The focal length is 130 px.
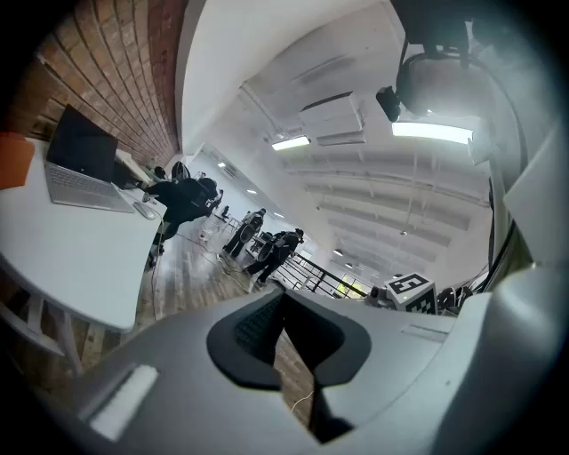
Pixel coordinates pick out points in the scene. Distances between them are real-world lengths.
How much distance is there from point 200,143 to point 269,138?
1.933 m

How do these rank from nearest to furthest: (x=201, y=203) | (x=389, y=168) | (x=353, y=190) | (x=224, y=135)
(x=201, y=203), (x=389, y=168), (x=224, y=135), (x=353, y=190)

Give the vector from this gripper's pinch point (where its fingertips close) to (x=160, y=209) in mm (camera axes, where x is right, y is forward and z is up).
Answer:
(-643, 438, 136)

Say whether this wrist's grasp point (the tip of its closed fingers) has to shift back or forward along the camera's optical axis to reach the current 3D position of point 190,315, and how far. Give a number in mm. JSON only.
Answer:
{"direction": "back", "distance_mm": 49}

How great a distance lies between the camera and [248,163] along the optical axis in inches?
151.64

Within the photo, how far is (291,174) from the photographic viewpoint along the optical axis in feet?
15.213

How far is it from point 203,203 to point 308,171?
11.571 ft

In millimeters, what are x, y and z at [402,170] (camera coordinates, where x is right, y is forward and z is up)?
(2458, 2127, 1143)

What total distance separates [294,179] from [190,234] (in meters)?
3.799

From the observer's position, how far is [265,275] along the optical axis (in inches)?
112.53

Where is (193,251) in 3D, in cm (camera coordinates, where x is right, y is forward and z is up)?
(-159.4, 209.4, -45.9)

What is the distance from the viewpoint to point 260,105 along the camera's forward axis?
81.24 inches

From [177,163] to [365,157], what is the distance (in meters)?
3.627

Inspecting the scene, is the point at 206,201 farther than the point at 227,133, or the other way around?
the point at 227,133

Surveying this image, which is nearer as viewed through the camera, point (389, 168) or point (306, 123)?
point (306, 123)

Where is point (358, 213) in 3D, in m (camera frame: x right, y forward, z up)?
(2.788, 4.595, 0.428)

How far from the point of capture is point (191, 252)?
198.4 cm

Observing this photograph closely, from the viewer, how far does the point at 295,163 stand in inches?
166.28

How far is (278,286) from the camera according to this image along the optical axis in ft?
10.880

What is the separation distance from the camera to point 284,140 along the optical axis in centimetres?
268.6

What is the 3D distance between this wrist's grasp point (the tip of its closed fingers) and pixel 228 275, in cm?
243.6

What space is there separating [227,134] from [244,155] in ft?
2.628

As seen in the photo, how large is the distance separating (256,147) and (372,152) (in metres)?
3.120

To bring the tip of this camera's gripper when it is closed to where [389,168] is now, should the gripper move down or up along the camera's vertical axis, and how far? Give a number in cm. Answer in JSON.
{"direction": "up", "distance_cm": 127.0}

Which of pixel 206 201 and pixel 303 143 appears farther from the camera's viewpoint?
pixel 303 143

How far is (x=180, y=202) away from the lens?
942 mm

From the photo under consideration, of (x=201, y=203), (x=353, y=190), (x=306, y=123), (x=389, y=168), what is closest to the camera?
(x=201, y=203)
